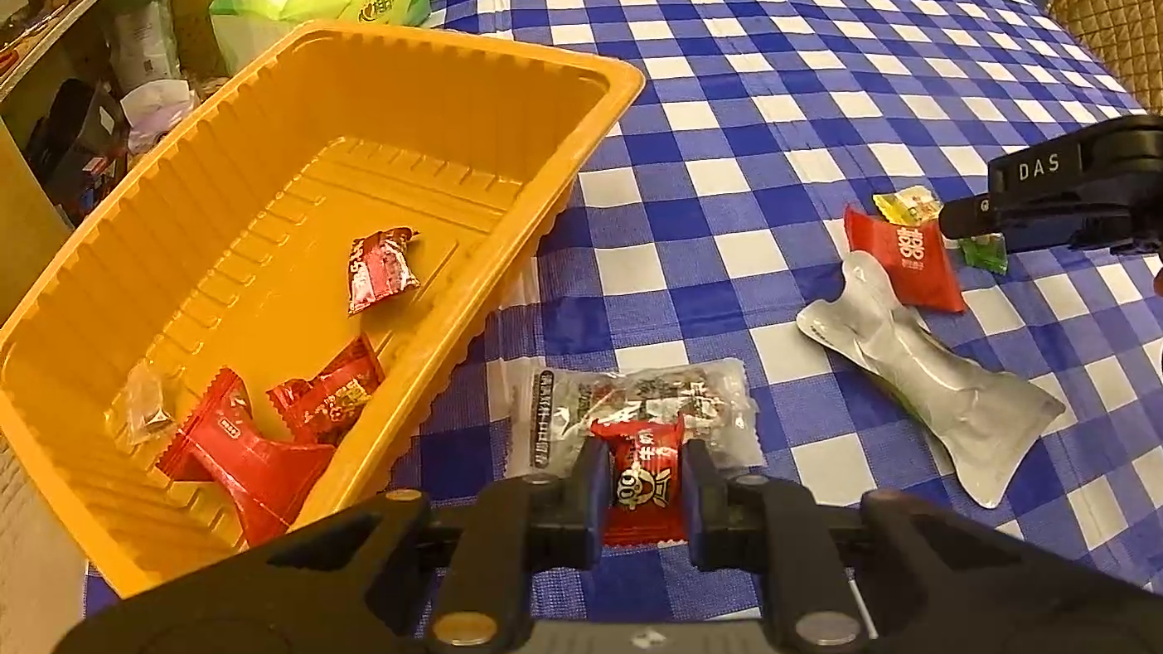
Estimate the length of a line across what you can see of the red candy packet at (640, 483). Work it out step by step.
Physical size: about 3.0 cm
Edges: (637, 420), (644, 543)
Size in the image = sqrt((644 - 637)^2 + (543 - 420)^2) = 123 px
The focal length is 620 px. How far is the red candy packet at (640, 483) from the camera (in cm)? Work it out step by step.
Distance from the camera = focal length * physical size / size in the image = 620 * 3.0 / 123 = 15.1 cm
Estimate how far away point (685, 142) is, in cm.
33.1
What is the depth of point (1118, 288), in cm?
28.2
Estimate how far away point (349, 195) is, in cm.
29.5
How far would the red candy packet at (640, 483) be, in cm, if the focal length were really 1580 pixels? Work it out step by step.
Distance from the camera = focal length * physical size / size in the image = 1580 * 3.0 / 123 = 38.5 cm
